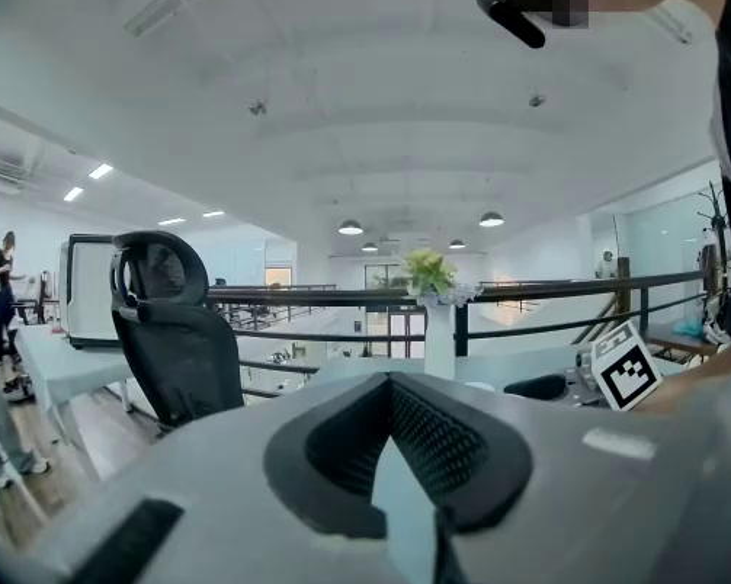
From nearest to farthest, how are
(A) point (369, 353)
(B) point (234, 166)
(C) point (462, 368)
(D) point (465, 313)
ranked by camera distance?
(C) point (462, 368)
(D) point (465, 313)
(B) point (234, 166)
(A) point (369, 353)

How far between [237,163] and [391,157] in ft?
9.447

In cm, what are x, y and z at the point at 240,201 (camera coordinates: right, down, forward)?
(-215.7, -150.1, 331.3)

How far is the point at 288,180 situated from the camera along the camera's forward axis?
4332mm

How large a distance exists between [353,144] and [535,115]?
125.60 inches

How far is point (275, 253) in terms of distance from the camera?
5.396 meters

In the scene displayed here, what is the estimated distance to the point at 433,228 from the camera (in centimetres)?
630.3

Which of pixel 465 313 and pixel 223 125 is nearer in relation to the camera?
pixel 465 313

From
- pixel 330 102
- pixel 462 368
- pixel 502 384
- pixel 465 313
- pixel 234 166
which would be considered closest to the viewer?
pixel 502 384

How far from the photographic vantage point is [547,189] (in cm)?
371.7

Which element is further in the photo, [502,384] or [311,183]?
[311,183]

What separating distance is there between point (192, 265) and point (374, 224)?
6.380m

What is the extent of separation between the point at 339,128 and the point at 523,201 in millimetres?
4741

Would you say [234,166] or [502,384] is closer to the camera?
[502,384]

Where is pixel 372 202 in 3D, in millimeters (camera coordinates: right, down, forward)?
(171, -2325, 5408)

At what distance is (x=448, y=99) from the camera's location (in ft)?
7.633

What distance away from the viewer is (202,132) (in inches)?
84.76

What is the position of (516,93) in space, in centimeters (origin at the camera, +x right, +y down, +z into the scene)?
(207.1, -273.1, 191.4)

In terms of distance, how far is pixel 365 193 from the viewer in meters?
5.299

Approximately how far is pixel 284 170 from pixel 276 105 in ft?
5.392

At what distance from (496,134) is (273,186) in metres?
4.331

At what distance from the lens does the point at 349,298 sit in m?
1.040

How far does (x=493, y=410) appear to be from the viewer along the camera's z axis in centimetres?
6.4
